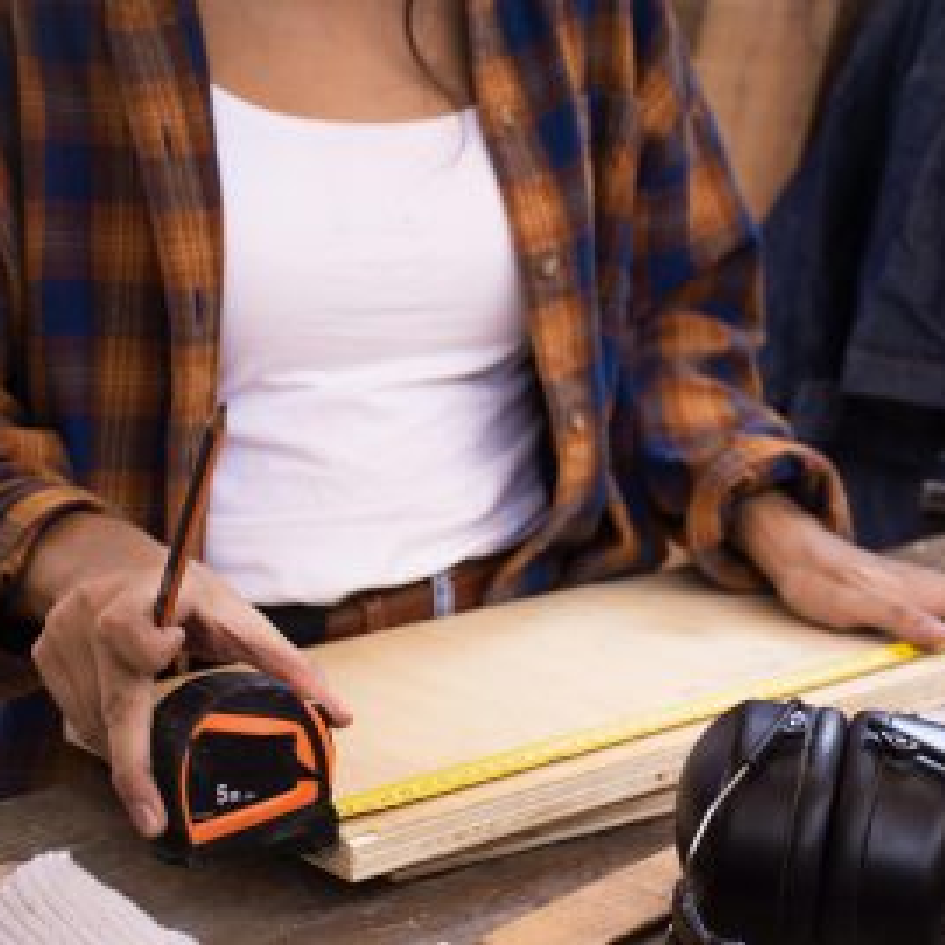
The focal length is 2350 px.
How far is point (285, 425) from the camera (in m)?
1.267
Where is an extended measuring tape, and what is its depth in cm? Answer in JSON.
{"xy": [631, 726], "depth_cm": 109.5}
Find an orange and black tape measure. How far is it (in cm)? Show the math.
Location: (243, 768)
Endpoints: (176, 691), (309, 848)
Size in pixels = √((309 - 176)² + (848 - 691)²) = 206 px
True size ≈ 8.5 cm
Depth = focal length · true size / size in pixels = 2350 · 8.5 / 206 = 97.0 cm
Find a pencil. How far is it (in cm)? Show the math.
Location: (190, 519)
Endpoints: (159, 624), (222, 404)
Size in pixels = √((222 - 159)² + (624 - 404)²) = 229 px
True size ≈ 9.3 cm
Depth = focal length · true size / size in pixels = 2350 · 9.3 / 229 = 95.4 cm
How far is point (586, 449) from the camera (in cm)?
135.7
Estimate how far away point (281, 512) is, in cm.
127.1
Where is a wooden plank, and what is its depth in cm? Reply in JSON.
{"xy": [638, 768], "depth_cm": 106.2}
